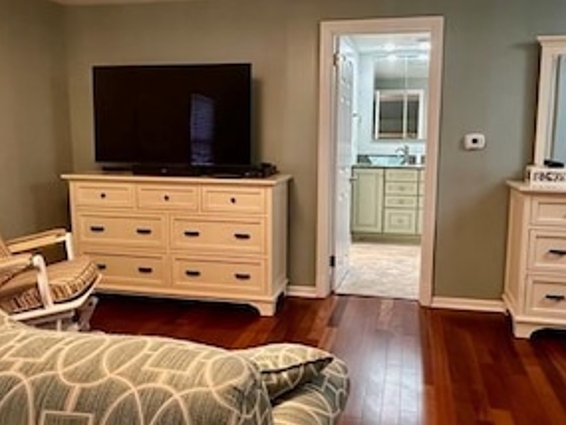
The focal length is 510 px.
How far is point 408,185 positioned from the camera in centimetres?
549

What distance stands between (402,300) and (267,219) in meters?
1.22

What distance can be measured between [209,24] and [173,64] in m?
0.38

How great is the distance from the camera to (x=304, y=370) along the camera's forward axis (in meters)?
1.15

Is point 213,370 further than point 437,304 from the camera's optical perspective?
No

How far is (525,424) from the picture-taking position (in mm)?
2118

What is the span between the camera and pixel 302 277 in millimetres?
3790

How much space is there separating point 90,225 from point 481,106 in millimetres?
2795

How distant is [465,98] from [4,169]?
3.09 meters

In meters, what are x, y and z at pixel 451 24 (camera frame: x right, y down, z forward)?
(1.11, -1.23, 3.26)

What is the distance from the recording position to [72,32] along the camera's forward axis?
3863 mm

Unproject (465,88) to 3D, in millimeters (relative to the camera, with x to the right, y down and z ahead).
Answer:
(1221, -827, 3315)

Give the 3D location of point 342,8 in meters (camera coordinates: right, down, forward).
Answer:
(0.41, -1.38, 3.41)

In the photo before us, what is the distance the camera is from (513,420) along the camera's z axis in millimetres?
2147

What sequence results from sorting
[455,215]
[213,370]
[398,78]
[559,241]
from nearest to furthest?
1. [213,370]
2. [559,241]
3. [455,215]
4. [398,78]

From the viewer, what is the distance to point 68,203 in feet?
13.3

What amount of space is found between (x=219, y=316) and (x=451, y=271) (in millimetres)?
1632

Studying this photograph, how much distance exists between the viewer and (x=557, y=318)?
2.95 m

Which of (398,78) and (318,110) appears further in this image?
(398,78)

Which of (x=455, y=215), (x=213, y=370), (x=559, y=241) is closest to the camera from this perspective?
(x=213, y=370)

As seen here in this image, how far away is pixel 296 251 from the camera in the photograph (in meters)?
3.78

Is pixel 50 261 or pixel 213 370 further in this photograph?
pixel 50 261

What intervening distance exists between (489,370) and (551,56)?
197cm
